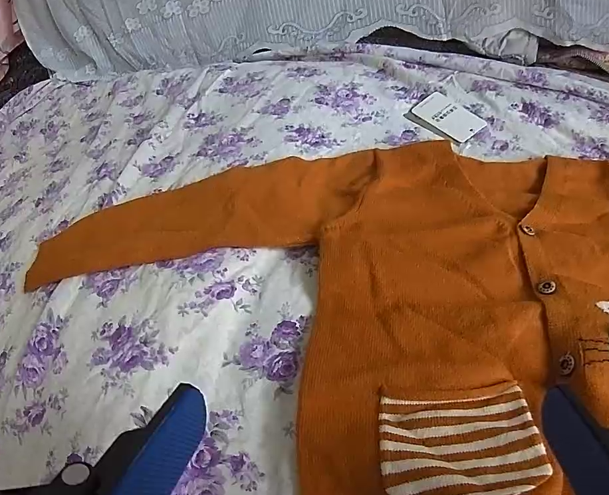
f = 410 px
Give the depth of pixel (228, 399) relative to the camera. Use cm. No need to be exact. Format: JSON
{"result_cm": 23}

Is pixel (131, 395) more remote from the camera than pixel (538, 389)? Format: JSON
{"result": true}

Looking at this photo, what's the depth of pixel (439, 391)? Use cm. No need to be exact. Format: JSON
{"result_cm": 20}

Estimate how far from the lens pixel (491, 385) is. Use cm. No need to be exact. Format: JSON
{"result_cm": 20}

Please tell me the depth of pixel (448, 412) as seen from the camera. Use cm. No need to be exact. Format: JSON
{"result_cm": 19}

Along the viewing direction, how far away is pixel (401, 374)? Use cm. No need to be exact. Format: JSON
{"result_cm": 21}

